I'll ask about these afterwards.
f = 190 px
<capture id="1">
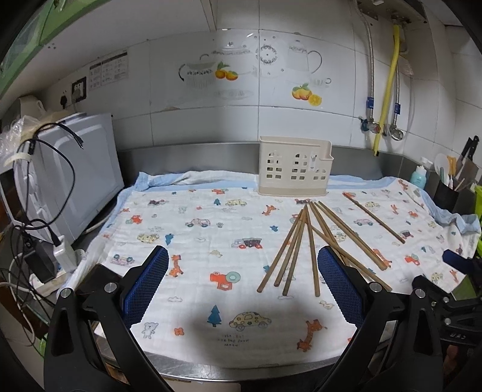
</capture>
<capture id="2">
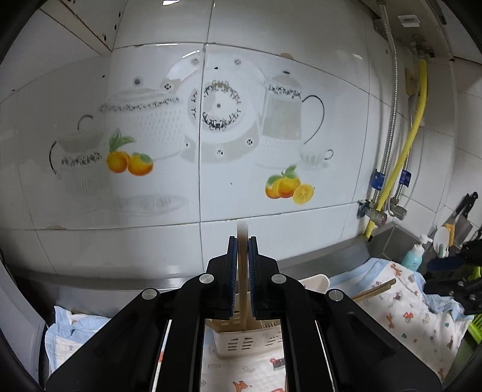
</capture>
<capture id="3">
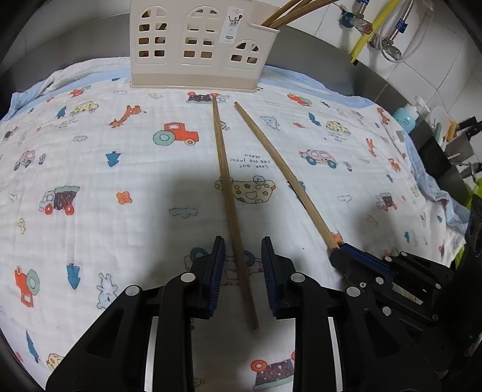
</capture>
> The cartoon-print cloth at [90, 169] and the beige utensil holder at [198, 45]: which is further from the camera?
The beige utensil holder.
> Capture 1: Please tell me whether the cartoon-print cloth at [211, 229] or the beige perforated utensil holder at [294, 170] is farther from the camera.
The beige perforated utensil holder.
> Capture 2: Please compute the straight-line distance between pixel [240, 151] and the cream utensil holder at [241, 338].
Approx. 256 millimetres.
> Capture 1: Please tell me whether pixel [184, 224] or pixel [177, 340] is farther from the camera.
Pixel [184, 224].
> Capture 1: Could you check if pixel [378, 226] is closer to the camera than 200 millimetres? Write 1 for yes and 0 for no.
0
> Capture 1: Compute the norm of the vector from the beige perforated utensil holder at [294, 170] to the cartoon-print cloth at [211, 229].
Approx. 246 millimetres.
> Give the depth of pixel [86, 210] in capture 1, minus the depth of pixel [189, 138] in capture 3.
153 millimetres.
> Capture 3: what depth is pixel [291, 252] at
Approx. 137 millimetres.
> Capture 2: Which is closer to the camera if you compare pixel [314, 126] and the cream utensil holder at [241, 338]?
The cream utensil holder at [241, 338].
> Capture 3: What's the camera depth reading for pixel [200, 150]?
Approx. 165 millimetres.
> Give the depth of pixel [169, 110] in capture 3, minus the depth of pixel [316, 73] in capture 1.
-263 millimetres.
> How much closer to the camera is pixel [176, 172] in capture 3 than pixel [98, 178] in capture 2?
45 millimetres.
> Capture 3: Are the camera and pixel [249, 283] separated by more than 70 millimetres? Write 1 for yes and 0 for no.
1
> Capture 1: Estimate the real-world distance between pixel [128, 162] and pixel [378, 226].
Approx. 741 millimetres.
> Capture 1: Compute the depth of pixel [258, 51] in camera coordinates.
Approx. 413 millimetres.
